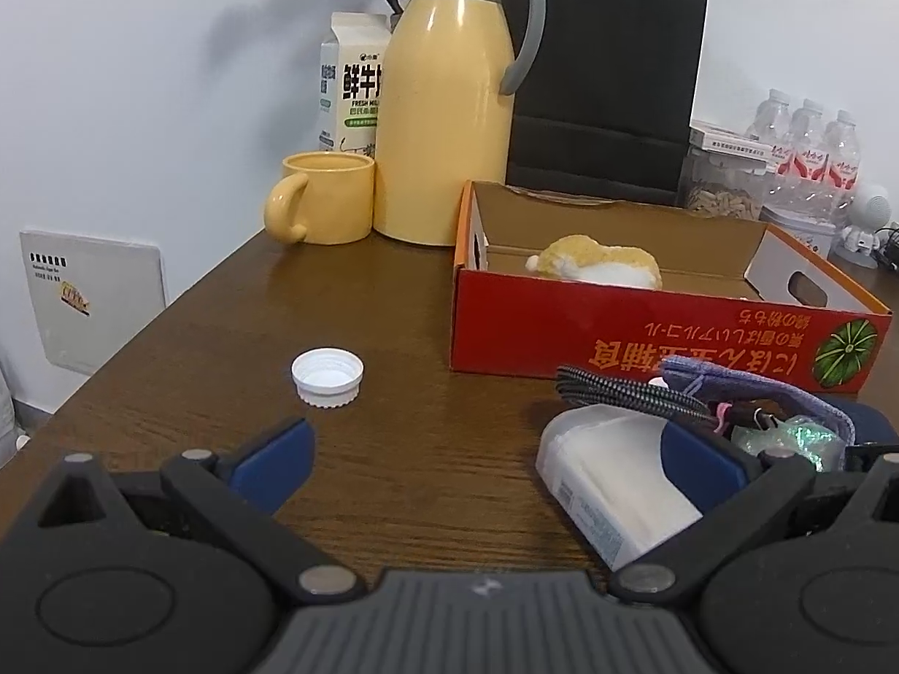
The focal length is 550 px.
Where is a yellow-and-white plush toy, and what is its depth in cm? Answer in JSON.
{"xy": [603, 262], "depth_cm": 39.7}
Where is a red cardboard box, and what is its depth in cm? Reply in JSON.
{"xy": [805, 330], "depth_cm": 32.7}
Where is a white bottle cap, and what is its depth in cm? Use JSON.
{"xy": [328, 377], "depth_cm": 29.1}
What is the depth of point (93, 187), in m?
0.808
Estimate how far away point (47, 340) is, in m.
0.945
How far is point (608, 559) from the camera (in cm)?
19.7
